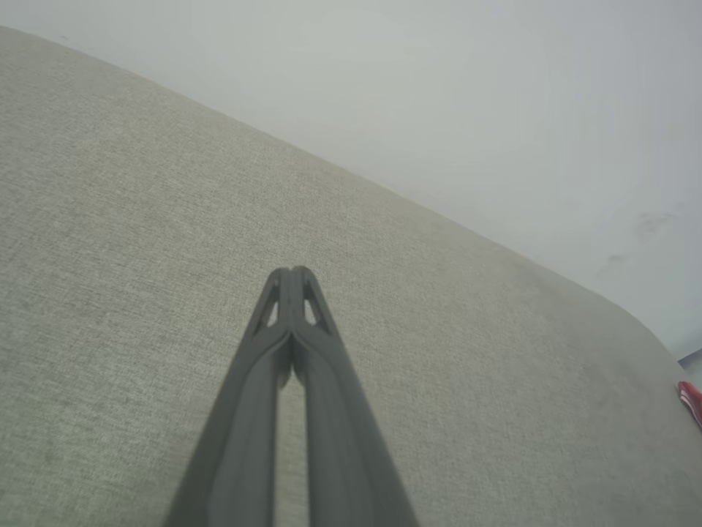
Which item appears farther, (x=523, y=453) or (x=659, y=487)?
(x=659, y=487)

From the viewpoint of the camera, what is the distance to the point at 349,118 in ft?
1.956

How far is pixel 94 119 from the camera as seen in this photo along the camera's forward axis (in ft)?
0.890

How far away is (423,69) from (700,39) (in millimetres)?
421

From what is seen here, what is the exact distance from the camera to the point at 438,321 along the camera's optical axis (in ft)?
1.023

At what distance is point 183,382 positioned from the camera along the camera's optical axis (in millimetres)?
171

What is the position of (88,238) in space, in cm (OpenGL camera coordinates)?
(-15.5, 1.5, -19.3)

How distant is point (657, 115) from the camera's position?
0.629 meters

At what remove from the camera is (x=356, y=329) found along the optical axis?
25.6cm

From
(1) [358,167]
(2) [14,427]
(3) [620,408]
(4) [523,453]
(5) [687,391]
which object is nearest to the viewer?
(2) [14,427]

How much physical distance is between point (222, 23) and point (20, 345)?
20.73 inches

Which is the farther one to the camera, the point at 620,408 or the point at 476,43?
the point at 476,43

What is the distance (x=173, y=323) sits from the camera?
0.613ft

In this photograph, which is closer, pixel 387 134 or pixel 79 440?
pixel 79 440

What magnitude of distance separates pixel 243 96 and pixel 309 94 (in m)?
0.109

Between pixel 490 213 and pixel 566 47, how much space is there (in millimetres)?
296

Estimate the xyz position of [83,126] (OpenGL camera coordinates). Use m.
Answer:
(-0.214, 0.110, -0.258)

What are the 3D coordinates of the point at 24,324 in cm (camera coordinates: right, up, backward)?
(-15.2, -2.9, -14.9)

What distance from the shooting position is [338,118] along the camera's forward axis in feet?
1.951

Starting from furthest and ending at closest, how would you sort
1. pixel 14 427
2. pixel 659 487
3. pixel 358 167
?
pixel 358 167 → pixel 659 487 → pixel 14 427

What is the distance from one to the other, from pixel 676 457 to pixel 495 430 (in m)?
0.251

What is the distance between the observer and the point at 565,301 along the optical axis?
494 mm

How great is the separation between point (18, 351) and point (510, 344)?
14.01 inches
